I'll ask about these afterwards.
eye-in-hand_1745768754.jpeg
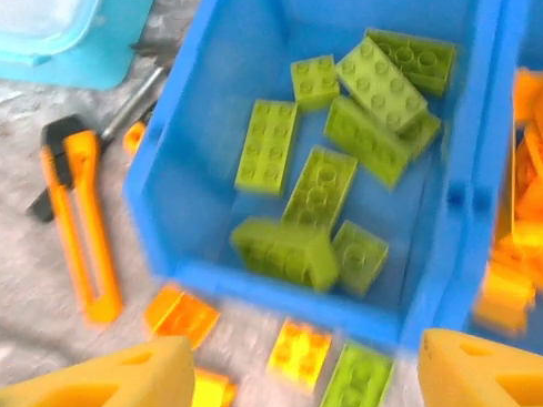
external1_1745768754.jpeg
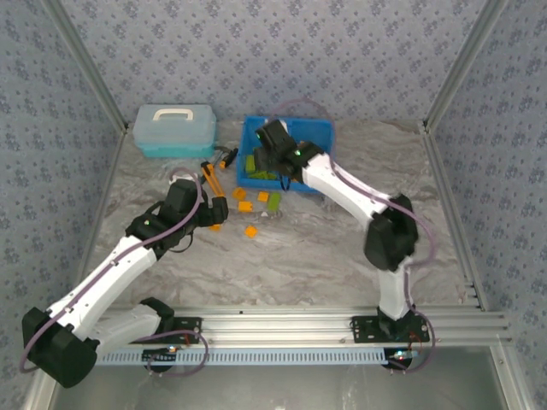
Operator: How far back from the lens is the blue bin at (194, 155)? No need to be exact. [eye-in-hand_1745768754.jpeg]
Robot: around 24 cm
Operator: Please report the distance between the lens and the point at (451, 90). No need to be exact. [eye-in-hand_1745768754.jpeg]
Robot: around 27 cm
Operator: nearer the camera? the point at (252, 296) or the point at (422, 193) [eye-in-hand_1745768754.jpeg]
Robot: the point at (252, 296)
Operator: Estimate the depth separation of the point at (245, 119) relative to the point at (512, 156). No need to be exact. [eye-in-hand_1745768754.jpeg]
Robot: around 7 cm
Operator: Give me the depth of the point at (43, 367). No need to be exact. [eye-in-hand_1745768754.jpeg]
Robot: around 31 cm
